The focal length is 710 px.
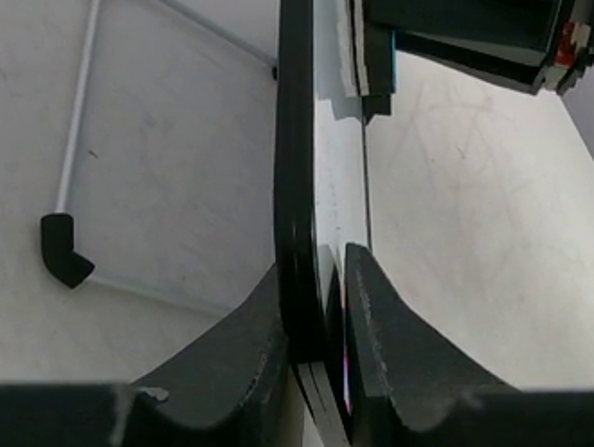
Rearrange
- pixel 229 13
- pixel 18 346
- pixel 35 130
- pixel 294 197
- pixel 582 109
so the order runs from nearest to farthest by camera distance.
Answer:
1. pixel 294 197
2. pixel 18 346
3. pixel 35 130
4. pixel 229 13
5. pixel 582 109

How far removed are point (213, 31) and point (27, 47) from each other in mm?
113

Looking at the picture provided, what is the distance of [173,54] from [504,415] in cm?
32.6

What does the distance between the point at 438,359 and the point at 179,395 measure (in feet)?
0.103

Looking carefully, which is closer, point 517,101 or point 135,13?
point 135,13

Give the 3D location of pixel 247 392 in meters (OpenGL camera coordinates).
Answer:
(-0.005, -0.017, -0.074)

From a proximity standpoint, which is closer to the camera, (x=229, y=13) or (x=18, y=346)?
(x=18, y=346)

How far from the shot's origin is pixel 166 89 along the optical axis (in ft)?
1.052

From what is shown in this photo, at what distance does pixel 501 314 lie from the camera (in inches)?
17.32

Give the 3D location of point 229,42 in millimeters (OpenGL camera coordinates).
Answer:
(-38, 100, -369)

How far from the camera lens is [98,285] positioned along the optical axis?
25.4 cm

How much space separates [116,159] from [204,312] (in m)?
0.072

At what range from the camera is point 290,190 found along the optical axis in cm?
9.7

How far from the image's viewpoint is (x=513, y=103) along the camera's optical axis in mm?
614

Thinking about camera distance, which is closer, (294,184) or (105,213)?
(294,184)

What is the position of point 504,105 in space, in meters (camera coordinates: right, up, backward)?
(0.183, 0.106, -0.595)

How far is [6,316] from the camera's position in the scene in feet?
0.742

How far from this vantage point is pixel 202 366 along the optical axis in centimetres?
8.3

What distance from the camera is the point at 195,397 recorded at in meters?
0.071

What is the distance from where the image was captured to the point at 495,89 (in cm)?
59.8

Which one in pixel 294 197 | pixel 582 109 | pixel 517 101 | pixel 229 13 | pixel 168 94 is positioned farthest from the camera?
pixel 582 109

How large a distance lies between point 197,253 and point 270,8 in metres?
0.190

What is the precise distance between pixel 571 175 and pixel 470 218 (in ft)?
0.747
